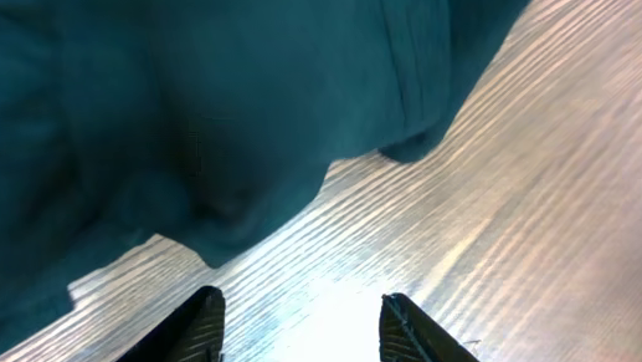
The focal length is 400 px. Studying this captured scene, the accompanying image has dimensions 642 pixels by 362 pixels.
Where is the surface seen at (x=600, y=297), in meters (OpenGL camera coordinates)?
(0.215, -0.090, -0.321)

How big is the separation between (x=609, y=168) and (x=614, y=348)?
14.0 cm

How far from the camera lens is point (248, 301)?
23.7 centimetres

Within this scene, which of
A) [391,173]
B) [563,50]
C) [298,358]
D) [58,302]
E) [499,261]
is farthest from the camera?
[563,50]

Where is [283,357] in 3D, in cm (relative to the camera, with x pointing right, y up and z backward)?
(-2.2, -10.4, -24.1)

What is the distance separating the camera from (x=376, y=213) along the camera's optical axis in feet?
0.870

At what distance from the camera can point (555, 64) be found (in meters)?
0.320

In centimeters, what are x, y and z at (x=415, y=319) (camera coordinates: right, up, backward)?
(1.8, -2.6, -7.8)

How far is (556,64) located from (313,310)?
266 mm

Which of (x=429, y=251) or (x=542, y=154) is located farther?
(x=542, y=154)

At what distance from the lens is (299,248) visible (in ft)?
0.812

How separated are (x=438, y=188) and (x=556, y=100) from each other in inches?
5.10

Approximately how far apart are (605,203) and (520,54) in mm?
137

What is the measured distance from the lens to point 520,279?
0.978 feet

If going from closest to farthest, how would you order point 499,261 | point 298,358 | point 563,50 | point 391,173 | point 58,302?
point 58,302 → point 298,358 → point 391,173 → point 499,261 → point 563,50

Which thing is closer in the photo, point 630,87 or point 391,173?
point 391,173

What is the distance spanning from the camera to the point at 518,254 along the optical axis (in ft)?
0.980

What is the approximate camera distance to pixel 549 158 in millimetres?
313

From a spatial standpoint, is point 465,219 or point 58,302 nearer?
point 58,302

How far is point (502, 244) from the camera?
29.5cm

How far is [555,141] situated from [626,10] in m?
0.146

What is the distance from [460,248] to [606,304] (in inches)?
5.52

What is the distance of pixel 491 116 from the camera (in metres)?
0.298
